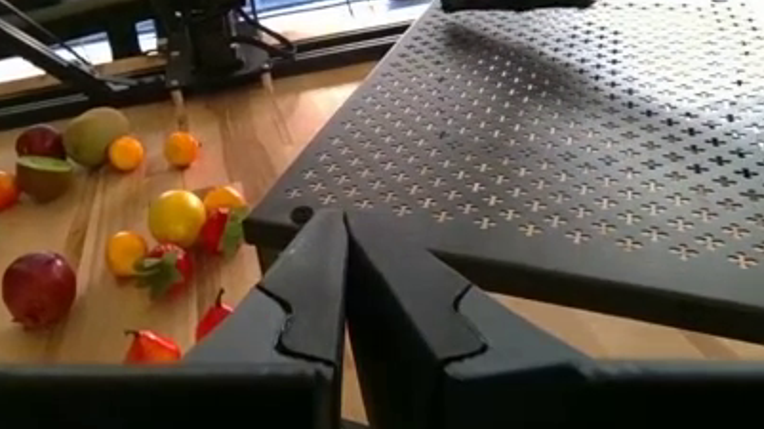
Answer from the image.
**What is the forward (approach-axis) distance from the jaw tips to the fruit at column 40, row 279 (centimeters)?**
24.2

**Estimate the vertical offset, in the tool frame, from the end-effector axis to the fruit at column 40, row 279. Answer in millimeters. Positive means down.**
176

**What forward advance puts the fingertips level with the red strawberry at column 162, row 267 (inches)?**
10.2

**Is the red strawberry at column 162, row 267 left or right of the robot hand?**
left

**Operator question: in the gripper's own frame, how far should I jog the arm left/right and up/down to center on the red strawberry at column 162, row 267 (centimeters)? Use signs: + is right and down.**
[-10.0, 17.9]

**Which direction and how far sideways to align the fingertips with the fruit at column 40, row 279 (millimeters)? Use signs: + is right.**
-175

